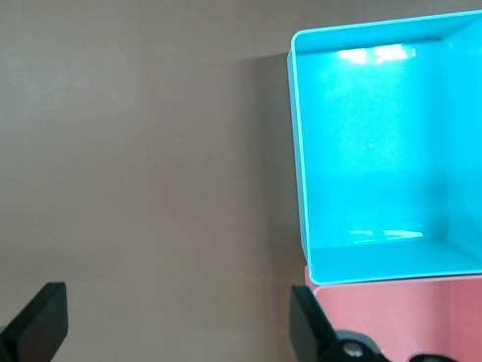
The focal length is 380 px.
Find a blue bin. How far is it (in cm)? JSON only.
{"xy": [395, 98], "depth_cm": 54.1}
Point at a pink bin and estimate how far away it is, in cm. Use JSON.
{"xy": [452, 318], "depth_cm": 56.6}
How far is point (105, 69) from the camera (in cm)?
55.7
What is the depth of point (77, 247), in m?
0.59
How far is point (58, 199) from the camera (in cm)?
58.6
